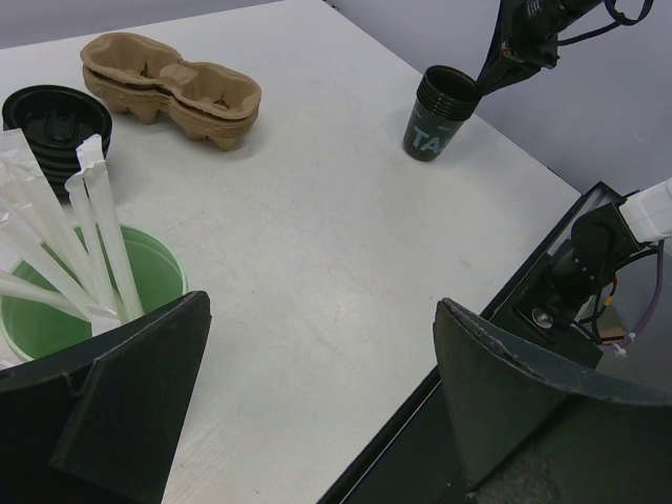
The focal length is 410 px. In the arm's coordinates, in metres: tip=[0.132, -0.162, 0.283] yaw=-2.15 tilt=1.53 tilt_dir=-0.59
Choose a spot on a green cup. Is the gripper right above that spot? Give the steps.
Green cup: pixel (36, 330)
Where the gripper would land: (246, 454)
Error right in the image ≈ -0.154 m
Error up in the image ≈ 0.042 m
Image right, in the arm's axes = (cos(yaw), sin(yaw)) = (cos(-2.15), sin(-2.15)) = (-0.547, -0.837)
Image up, in the arm's axes = (-sin(yaw), cos(yaw)) = (0.837, -0.547)
Move = error right · image right + error up · image up = -0.154 · (-0.547, -0.837) + 0.042 · (0.837, -0.547) = (0.119, 0.106) m
Target = tip + move = (0.132, -0.162) + (0.119, 0.106) = (0.251, -0.056) m
Distance to move = √(0.119² + 0.106²) = 0.159 m
Lined up (within 0.02 m)? 0.159 ≥ 0.02, so no
